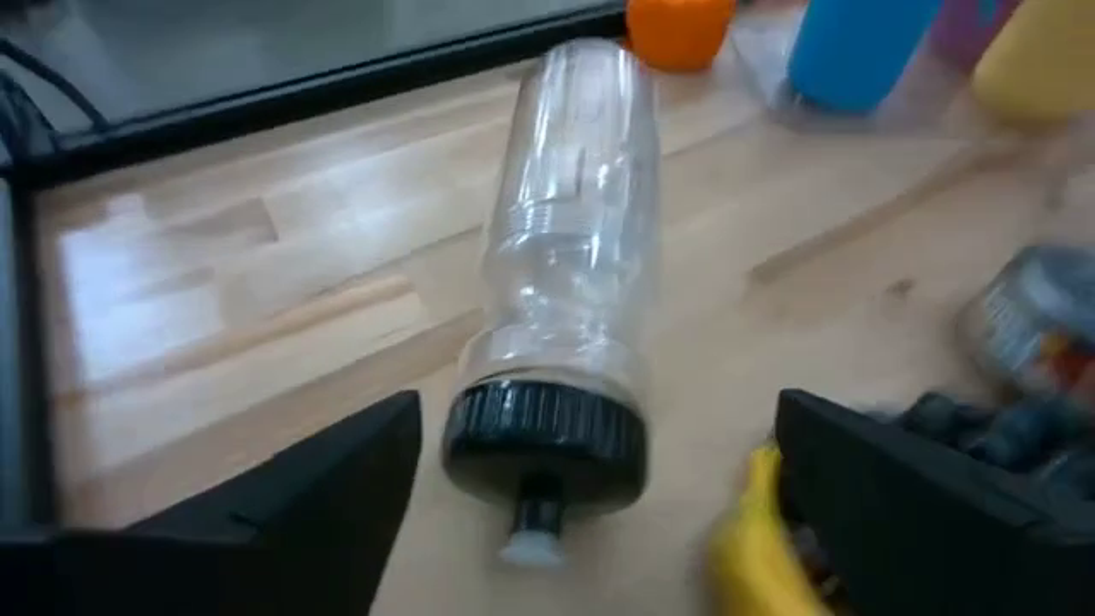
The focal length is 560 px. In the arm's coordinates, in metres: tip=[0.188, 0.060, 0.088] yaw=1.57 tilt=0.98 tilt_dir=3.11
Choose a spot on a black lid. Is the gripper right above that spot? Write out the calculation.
Black lid: at (544, 442)
Where the gripper would land: (584, 482)
Offset right in the image ≈ -0.011 m
Offset up in the image ≈ 0.006 m
Image right, in the arm's axes = (cos(yaw), sin(yaw)) = (cos(1.57), sin(1.57)) = (0.001, 1.000)
Image up, in the arm's axes = (-sin(yaw), cos(yaw)) = (-1.000, 0.001)
Move = offset right × image right + offset up × image up = -0.011 × (0.001, 1.000) + 0.006 × (-1.000, 0.001) = (-0.006, -0.011) m
Goal = tip + move = (0.188, 0.060) + (-0.006, -0.011) = (0.182, 0.049) m
Length of the move = √((-0.006)² + (-0.011)²) = 0.013 m
Lined up (within 0.02 m)? 0.013 < 0.02, so yes
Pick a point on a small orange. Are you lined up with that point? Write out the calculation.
Small orange: at (659, 31)
Where the gripper would land: (584, 482)
Offset right in the image ≈ 0.066 m
Offset up in the image ≈ 0.326 m
Image right, in the arm's axes = (cos(yaw), sin(yaw)) = (cos(1.57), sin(1.57)) = (0.001, 1.000)
Image up, in the arm's axes = (-sin(yaw), cos(yaw)) = (-1.000, 0.001)
Move = offset right × image right + offset up × image up = 0.066 × (0.001, 1.000) + 0.326 × (-1.000, 0.001) = (-0.326, 0.066) m
Goal = tip + move = (0.188, 0.060) + (-0.326, 0.066) = (-0.138, 0.126) m
Length of the move = √((-0.326)² + 0.066²) = 0.333 m
Lined up (within 0.02 m)? 0.333 ≥ 0.02, so no
